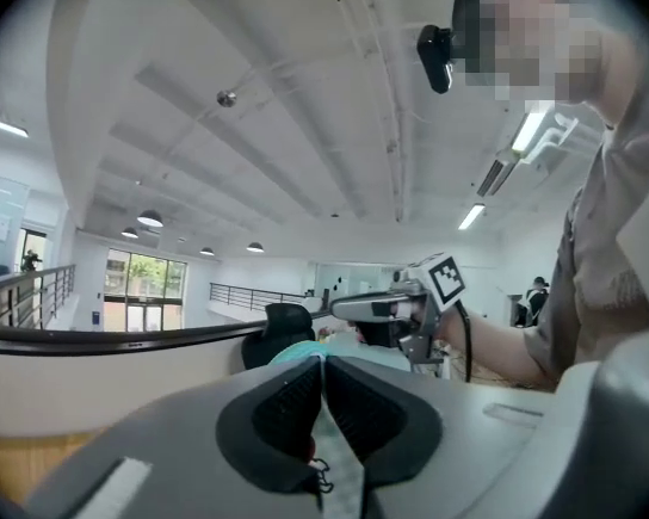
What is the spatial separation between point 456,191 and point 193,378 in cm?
475.7

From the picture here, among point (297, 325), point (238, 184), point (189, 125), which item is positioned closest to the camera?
point (297, 325)

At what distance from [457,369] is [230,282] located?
744.9cm

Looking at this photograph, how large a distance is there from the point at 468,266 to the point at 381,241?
103.40 inches

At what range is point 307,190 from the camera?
15.360 ft

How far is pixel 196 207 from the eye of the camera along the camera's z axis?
4796 millimetres

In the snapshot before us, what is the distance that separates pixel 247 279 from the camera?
6411 mm

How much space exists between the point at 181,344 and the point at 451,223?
605.9 cm

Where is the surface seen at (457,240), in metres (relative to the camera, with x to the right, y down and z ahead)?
(3.810, -0.595, 4.489)

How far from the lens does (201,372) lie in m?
0.56

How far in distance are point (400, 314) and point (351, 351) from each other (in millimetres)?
1374

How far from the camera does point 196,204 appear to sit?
4.78 m

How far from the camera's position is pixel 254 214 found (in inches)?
227.03

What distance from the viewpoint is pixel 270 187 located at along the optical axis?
454.8 centimetres

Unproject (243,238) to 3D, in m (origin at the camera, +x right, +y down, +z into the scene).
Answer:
(-3.194, -0.879, 6.817)

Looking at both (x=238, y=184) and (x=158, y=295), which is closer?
(x=238, y=184)

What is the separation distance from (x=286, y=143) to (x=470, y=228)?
5.18 m

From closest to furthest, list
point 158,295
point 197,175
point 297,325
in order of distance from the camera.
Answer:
point 297,325, point 197,175, point 158,295

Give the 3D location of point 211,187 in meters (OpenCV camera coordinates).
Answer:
(-2.878, -1.873, 4.060)

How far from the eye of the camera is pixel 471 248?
4286 mm

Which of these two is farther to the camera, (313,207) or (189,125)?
(313,207)

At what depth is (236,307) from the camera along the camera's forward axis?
609.4 cm

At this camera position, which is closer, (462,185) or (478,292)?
(462,185)
